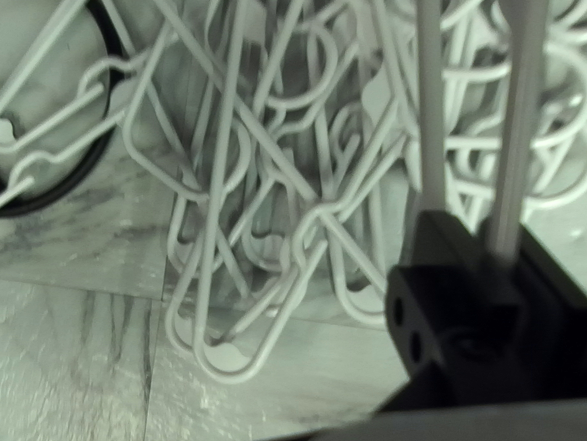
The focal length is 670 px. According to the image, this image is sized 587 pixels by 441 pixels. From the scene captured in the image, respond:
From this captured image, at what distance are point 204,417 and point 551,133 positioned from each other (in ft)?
0.757

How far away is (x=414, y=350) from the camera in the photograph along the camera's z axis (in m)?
0.144

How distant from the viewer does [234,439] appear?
1.213 ft

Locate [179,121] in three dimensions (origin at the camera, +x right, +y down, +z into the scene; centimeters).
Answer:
(-6.8, -5.8, 40.4)

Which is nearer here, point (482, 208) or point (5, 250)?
point (482, 208)

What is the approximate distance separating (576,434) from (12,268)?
38.3cm

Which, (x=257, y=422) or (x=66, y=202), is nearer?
(x=257, y=422)

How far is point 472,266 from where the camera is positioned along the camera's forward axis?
0.457 feet

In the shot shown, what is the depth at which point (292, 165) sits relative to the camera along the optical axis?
36.1 centimetres

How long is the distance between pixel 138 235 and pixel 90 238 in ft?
0.104

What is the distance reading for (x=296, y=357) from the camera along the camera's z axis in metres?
0.372

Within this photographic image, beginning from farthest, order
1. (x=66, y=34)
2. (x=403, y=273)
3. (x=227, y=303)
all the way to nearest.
(x=66, y=34) > (x=227, y=303) > (x=403, y=273)

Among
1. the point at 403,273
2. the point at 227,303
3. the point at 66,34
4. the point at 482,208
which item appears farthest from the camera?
the point at 66,34

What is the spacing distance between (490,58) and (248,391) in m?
0.213

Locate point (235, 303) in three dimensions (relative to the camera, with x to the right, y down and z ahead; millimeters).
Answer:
(-32, 47, 382)

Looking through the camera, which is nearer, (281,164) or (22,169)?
(281,164)

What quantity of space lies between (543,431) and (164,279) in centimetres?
32.3

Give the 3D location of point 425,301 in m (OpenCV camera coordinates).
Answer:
(0.026, 0.016, 0.142)

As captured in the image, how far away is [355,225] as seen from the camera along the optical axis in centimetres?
36.7

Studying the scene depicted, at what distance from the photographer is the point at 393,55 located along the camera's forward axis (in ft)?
1.179

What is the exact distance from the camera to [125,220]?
0.400 m

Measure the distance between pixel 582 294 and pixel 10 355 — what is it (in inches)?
13.99

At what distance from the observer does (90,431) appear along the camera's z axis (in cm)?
38.3
